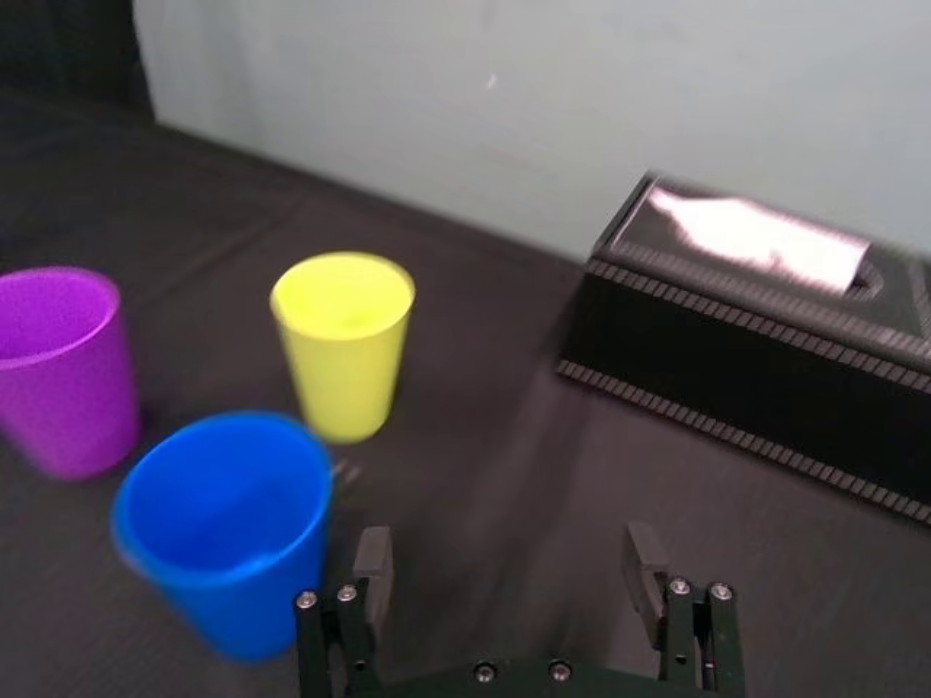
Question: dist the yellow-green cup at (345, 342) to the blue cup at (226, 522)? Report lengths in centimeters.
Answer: Best guess: 8.8 centimeters.

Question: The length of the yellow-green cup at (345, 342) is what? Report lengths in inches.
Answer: Maybe 3.7 inches.

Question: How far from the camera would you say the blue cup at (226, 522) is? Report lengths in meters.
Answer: 0.230 meters, roughly.

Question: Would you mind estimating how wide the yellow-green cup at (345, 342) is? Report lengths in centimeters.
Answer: About 6.1 centimeters, judging by the image.

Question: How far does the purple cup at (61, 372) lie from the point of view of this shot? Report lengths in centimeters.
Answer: Around 22.4 centimeters.

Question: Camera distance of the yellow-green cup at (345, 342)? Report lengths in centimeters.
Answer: The yellow-green cup at (345, 342) sits about 24.9 centimeters away.

